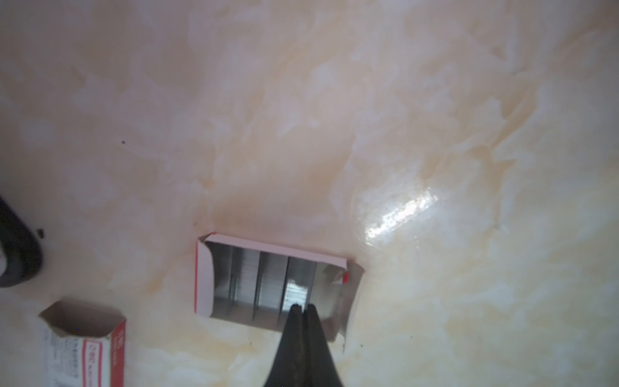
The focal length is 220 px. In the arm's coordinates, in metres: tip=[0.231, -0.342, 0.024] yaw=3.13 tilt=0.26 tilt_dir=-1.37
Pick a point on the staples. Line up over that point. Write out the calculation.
Staples: pixel (268, 278)
Going straight down, the gripper lands at: (301, 295)
Error right in the image ~ -0.016 m
Error up in the image ~ 0.009 m
Image right, in the arm's axes = (cos(yaw), sin(yaw)) = (cos(3.13), sin(3.13)) = (-1.000, 0.012)
Image up, in the arm's axes = (-sin(yaw), cos(yaw)) = (-0.012, -1.000)
Move = error right * image right + error up * image up = -0.016 * (-1.000, 0.012) + 0.009 * (-0.012, -1.000) = (0.016, -0.009) m
Goal = tip + move = (0.231, -0.342) + (0.016, -0.009) = (0.247, -0.351) m
Distance to move = sqrt(0.016**2 + (-0.009)**2) = 0.018 m
Already lined up (within 0.02 m)? 0.018 < 0.02, so yes
